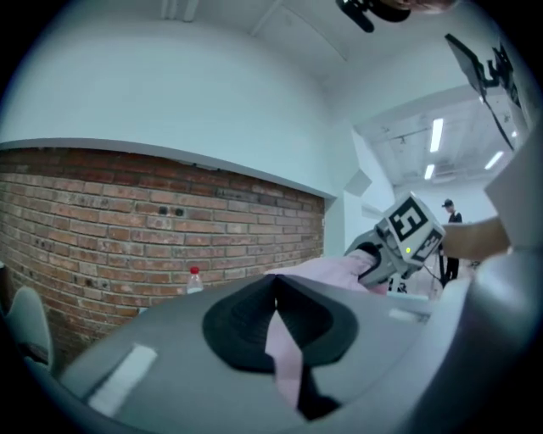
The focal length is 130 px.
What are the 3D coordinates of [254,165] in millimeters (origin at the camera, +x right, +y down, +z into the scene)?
(-85, -220, 582)

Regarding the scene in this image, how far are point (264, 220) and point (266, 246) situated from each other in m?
0.152

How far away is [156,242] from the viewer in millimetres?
424

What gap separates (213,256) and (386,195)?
12.664 feet

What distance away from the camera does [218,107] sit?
0.486m

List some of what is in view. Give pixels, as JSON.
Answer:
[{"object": "pink garment", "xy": [318, 270]}]

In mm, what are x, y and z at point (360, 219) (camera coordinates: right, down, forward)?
(869, 72, 1130)

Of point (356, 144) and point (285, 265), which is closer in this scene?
point (285, 265)

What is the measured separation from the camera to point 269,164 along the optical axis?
2.074ft

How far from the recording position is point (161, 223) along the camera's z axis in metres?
0.445

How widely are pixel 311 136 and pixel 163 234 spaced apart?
112.2cm

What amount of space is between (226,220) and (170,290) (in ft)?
1.393

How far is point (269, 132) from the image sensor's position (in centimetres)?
65.0

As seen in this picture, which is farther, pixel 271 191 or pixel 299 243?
pixel 299 243

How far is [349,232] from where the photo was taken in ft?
3.188

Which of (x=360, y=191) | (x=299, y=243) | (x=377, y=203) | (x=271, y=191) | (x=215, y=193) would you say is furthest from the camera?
(x=377, y=203)

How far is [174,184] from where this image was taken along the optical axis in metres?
0.486

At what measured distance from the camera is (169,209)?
1.537ft
